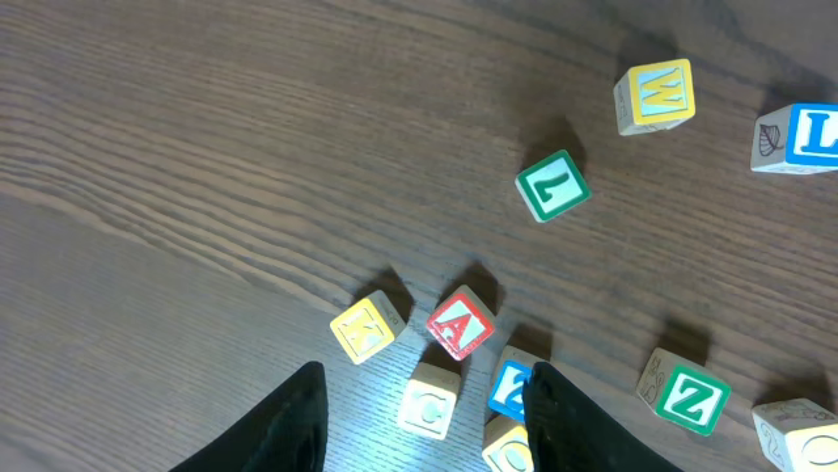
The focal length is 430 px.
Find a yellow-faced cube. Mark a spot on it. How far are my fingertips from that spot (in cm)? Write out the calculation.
Where the fingertips would meet: pixel (417, 387), depth ≈ 9.5 cm
Yellow-faced cube: pixel (368, 327), depth ≈ 24.9 cm
Forward = object depth - fingertip depth = 24.9 - 9.5 = 15.4 cm
Right of the fingertips ≈ -3.0 cm
Down from the fingertips ≈ 1.9 cm
Straight-line distance = sqrt(forward^2 + right^2 + down^2) = sqrt(15.4^2 + (-3.0)^2 + 1.9^2) = 15.8 cm
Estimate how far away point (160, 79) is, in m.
0.30
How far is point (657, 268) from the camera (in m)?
0.25
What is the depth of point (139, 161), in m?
0.31
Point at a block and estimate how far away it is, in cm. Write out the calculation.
Location: (685, 393)
Opposite edges: (669, 419), (695, 365)
Span in the image = sqrt((695 - 669)^2 + (419 - 365)^2) = 60 px
Real span ≈ 3.2 cm
Distance = focal length * real span / span in the image = 430 * 3.2 / 60 = 22.9 cm
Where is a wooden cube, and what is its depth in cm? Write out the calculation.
Location: (428, 400)
Opposite edges: (419, 433), (439, 368)
Span in the image = sqrt((439 - 419)^2 + (433 - 368)^2) = 68 px
Real span ≈ 3.9 cm
Distance = focal length * real span / span in the image = 430 * 3.9 / 68 = 24.7 cm
